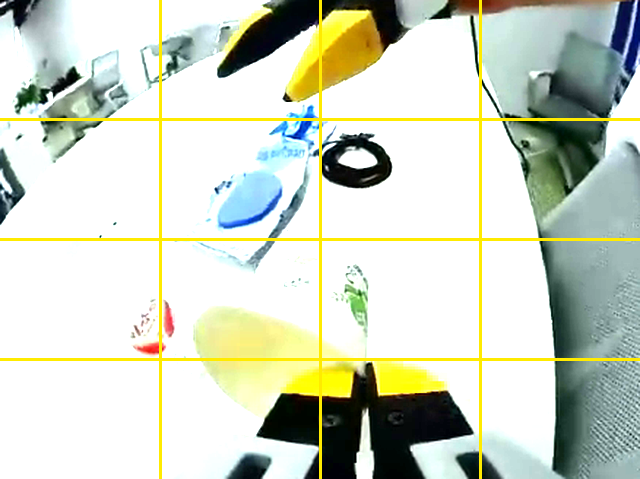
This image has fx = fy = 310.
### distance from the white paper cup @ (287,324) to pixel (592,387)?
27.7 cm

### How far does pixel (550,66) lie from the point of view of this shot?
154.2 cm

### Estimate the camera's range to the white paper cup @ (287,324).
9.4 cm

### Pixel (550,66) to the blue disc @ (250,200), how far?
245.5 cm

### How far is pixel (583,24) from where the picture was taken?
114.1 cm

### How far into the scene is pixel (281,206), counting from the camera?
38.0 cm

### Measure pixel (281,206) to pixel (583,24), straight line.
250.5 cm

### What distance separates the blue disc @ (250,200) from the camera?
39.0 cm

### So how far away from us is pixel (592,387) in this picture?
16.6 cm

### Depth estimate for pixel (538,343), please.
22.4 cm

